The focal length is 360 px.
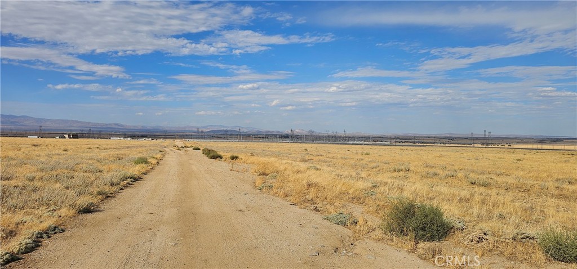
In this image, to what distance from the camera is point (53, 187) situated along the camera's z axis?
43.2ft

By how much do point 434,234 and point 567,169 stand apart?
1167 inches

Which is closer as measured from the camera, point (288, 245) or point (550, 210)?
point (288, 245)

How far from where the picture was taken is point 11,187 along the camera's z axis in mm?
13070

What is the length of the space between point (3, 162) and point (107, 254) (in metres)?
21.1

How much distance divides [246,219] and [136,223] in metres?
2.85

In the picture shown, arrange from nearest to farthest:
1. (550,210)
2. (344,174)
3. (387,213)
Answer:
(387,213), (550,210), (344,174)

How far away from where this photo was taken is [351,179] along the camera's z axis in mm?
19188

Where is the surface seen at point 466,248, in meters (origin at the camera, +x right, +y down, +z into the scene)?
(3.72, 2.39, 7.50)

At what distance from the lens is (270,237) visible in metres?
8.09

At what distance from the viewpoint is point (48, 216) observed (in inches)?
367

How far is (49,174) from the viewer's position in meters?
17.5

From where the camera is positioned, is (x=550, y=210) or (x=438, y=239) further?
(x=550, y=210)

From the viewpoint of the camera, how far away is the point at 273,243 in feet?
25.1

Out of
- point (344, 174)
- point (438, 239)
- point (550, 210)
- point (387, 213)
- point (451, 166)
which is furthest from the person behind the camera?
point (451, 166)

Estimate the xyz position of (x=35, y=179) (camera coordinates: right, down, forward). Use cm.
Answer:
(-1106, 196, 1565)

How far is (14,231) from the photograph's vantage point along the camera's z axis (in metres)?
7.91

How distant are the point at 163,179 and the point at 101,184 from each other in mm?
4127

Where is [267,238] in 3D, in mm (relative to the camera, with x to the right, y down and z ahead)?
(-462, 2334, 8047)

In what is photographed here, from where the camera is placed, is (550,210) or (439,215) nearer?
(439,215)

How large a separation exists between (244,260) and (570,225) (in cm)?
954

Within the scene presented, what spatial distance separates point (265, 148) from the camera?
7306 centimetres

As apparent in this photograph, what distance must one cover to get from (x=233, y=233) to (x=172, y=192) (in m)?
6.88
